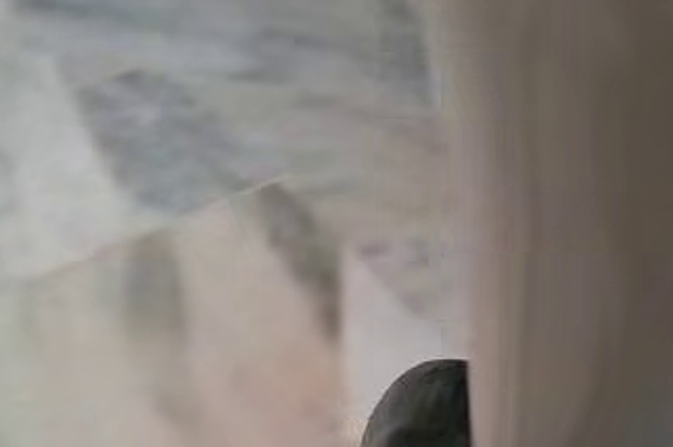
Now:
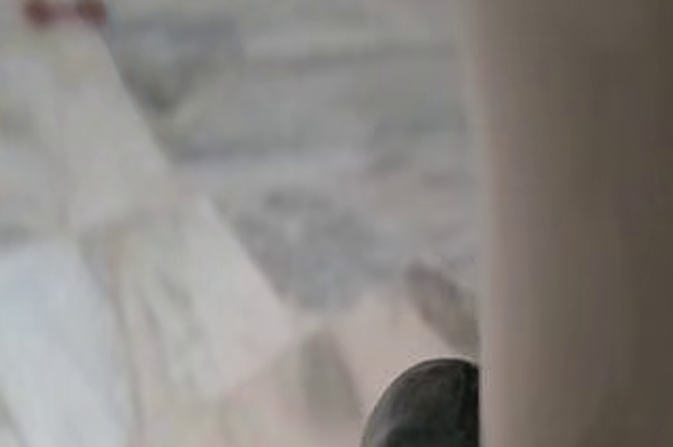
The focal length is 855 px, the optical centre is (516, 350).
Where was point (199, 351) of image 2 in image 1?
[11, 225]
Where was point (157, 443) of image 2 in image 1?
out of view
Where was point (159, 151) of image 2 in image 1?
out of view
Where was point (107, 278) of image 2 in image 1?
out of view
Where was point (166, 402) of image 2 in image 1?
out of view
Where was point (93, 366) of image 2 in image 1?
out of view
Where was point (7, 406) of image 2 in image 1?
out of view
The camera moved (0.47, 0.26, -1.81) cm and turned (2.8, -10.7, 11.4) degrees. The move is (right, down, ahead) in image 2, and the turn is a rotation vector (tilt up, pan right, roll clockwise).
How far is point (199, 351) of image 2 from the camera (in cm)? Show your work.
Match in image 1: (11, 225)
Lens distortion: small
Without the rotation = (11, 225) rotated by (-2.8, 10.7, -11.4) degrees = (198, 354)
Disparity in y = 354 - 351 = 3 px, too small to triangulate
Depth ≈ 95.2 cm
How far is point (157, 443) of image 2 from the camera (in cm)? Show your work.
Match in image 1: out of view, so can't triangulate
Depth ≈ 87.9 cm
